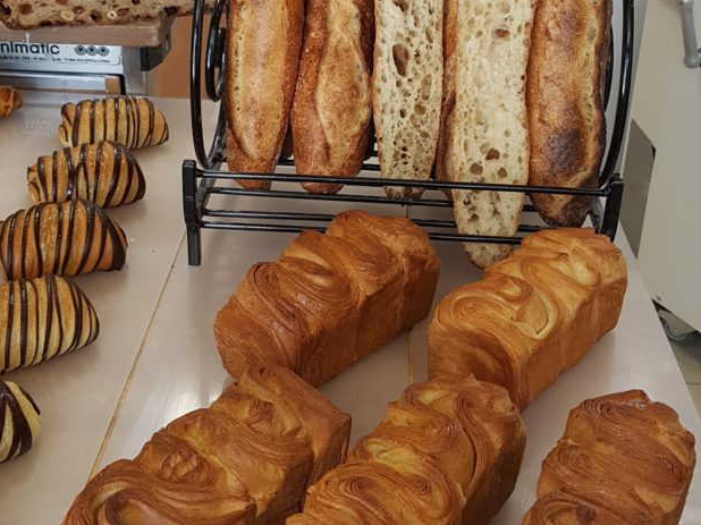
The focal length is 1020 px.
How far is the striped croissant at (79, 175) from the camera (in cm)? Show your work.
Endpoints: (26, 176), (144, 177)
Real span ≈ 13.6 cm
Span in pixels = √((144 − 26)² + (177 − 176)²) = 118 px
Depth = focal length × real span / span in pixels = 1020 × 13.6 / 118 = 117.6 cm
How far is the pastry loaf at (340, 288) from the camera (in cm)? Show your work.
Endpoints: (224, 369), (427, 236)
Real span ≈ 22.4 cm
Span in pixels = √((427 − 224)² + (369 − 236)²) = 243 px
Depth = focal length × real span / span in pixels = 1020 × 22.4 / 243 = 94.0 cm
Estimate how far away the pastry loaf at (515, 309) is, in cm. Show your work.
Endpoints: (437, 380), (606, 236)
Real span ≈ 19.9 cm
Span in pixels = √((606 − 437)² + (380 − 236)²) = 222 px
Depth = focal length × real span / span in pixels = 1020 × 19.9 / 222 = 91.4 cm
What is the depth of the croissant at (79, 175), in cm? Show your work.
Endpoints: (26, 175), (144, 175)
Real span ≈ 13.6 cm
Span in pixels = 144 − 26 = 118 px
Depth = focal length × real span / span in pixels = 1020 × 13.6 / 118 = 117.6 cm
